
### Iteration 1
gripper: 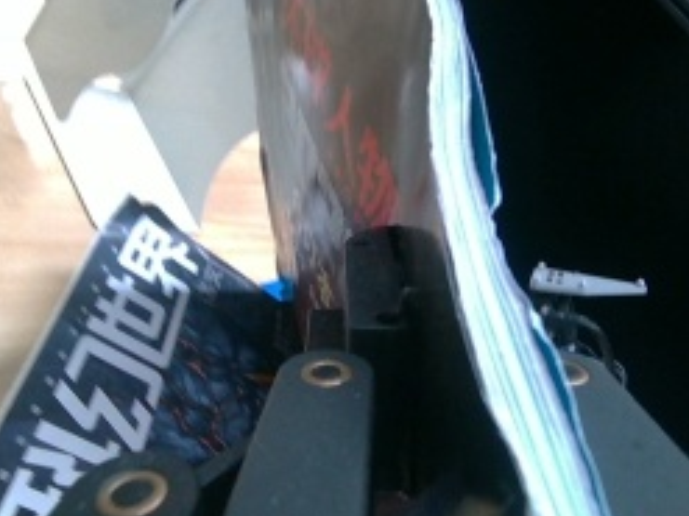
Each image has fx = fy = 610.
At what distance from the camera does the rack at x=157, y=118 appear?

roughly 0.456 m

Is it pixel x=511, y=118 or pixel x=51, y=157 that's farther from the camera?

pixel x=511, y=118

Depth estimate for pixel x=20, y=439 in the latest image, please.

roughly 0.210 m


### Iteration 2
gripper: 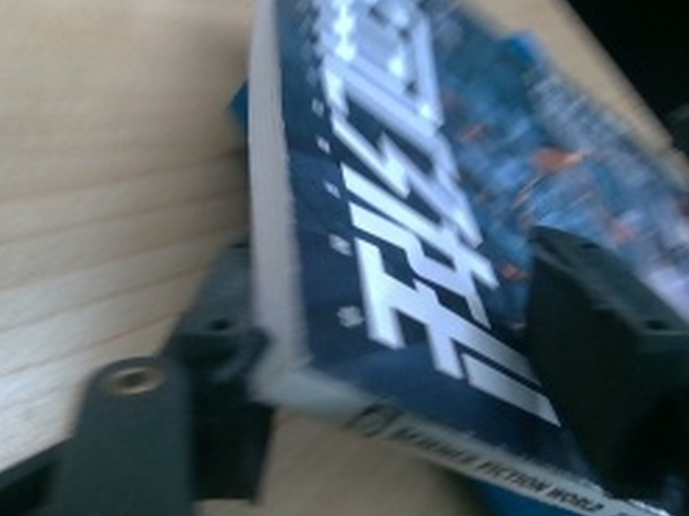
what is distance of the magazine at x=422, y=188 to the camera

roughly 0.122 m


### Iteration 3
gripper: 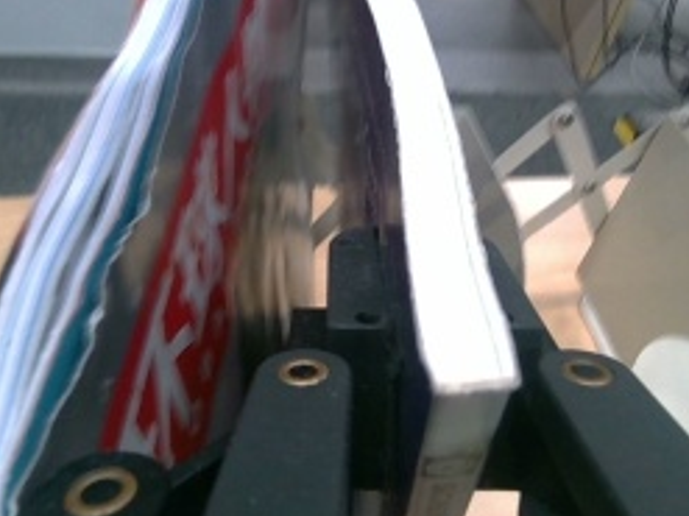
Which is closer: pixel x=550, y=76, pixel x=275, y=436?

pixel x=275, y=436

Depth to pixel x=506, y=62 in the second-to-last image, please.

roughly 0.219 m

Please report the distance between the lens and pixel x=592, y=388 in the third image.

roughly 0.068 m


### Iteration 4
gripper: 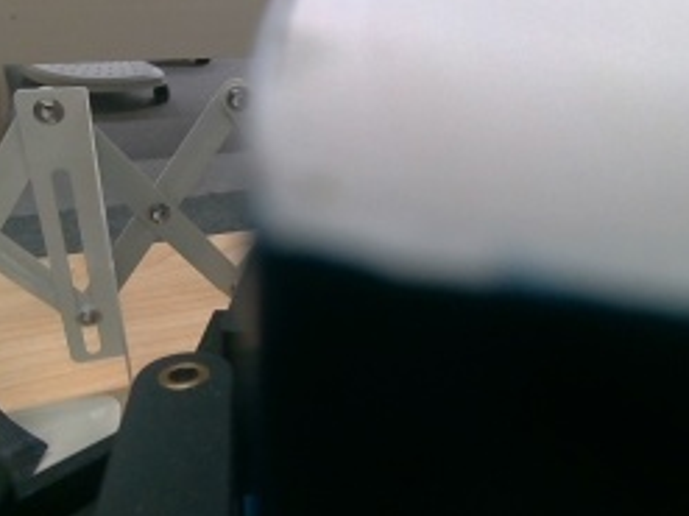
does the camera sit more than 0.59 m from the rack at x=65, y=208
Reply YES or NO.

NO

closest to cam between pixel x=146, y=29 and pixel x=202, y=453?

pixel x=202, y=453


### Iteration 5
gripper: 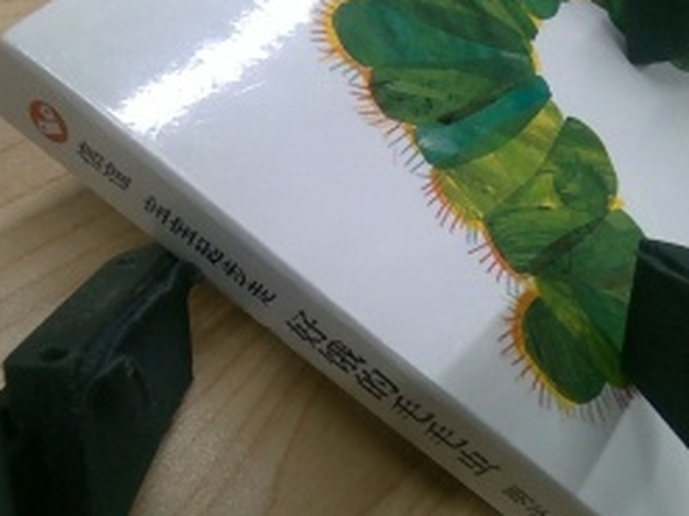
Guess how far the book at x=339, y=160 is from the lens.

roughly 0.085 m

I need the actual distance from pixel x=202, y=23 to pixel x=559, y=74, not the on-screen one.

roughly 0.065 m


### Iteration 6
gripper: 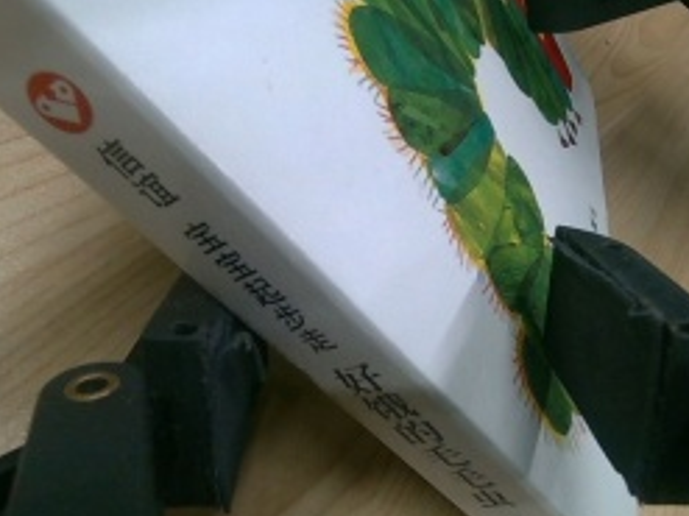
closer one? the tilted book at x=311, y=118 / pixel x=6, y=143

the tilted book at x=311, y=118

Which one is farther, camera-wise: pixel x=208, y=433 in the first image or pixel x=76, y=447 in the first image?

pixel x=208, y=433 in the first image

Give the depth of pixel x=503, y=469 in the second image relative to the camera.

roughly 0.086 m

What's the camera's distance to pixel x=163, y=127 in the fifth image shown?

roughly 0.077 m

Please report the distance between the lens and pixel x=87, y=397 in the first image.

roughly 0.238 m

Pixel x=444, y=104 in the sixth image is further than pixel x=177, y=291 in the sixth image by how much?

roughly 0.020 m

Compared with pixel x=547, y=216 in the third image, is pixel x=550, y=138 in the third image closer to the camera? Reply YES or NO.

YES

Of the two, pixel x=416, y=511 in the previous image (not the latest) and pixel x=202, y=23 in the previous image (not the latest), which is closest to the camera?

pixel x=202, y=23 in the previous image (not the latest)

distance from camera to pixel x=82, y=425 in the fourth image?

roughly 0.280 m

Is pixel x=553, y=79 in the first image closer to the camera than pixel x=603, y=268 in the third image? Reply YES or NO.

NO

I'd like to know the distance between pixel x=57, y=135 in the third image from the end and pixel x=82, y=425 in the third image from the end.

roughly 0.139 m

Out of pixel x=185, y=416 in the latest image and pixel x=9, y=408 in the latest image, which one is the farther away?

pixel x=9, y=408 in the latest image

